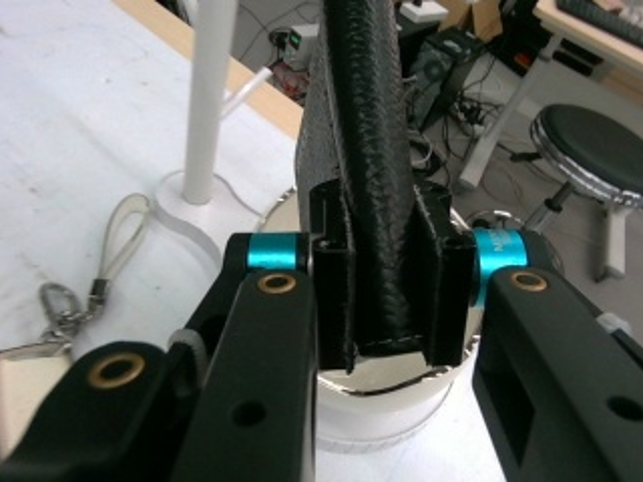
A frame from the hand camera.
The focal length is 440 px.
Ranking the point at (27, 117) and the wallet at (370, 151) by distance from the camera, which comes out farther? Answer: point at (27, 117)
Work out which of the point at (541, 378) and the point at (352, 410) is closer to the camera. Answer: point at (541, 378)
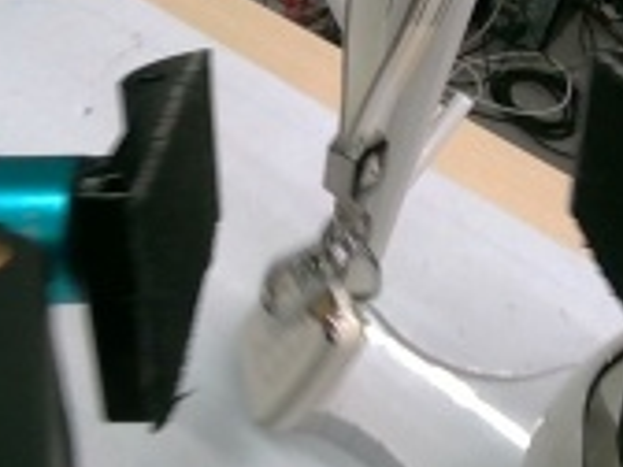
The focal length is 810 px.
Ranking the key fob at (298, 357) and the point at (242, 179) by distance from the camera, which comes out farther? Answer: point at (242, 179)
Work out which of the point at (391, 383) and the point at (87, 127) is closer to the camera. Answer: point at (391, 383)
